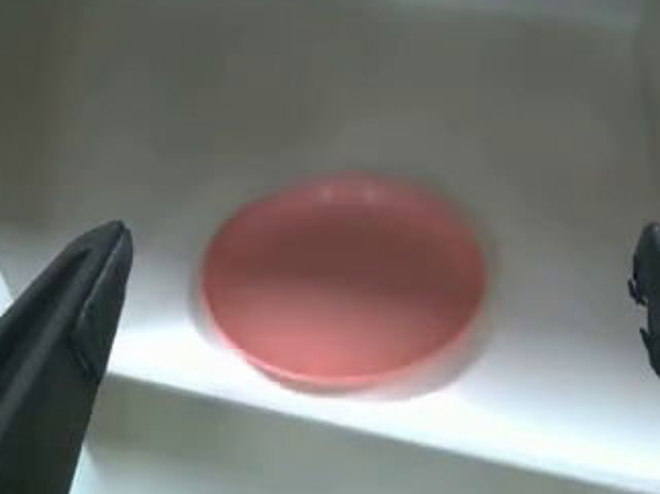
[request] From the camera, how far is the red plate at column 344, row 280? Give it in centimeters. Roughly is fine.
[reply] ~40 centimeters
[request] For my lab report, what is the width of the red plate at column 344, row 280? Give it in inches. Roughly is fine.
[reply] ~7 inches
